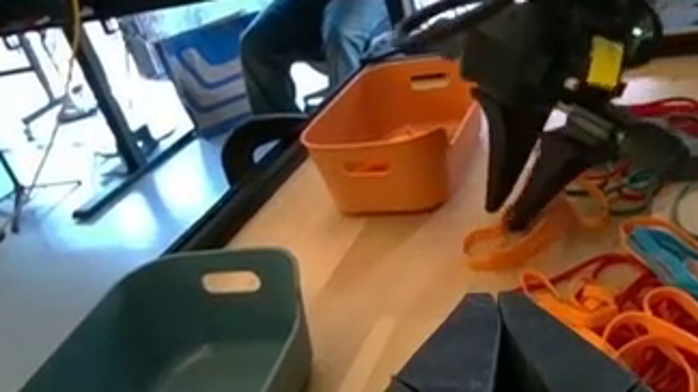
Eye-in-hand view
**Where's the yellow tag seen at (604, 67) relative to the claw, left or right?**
right

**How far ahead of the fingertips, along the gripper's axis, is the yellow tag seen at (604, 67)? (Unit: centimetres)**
27.1 centimeters

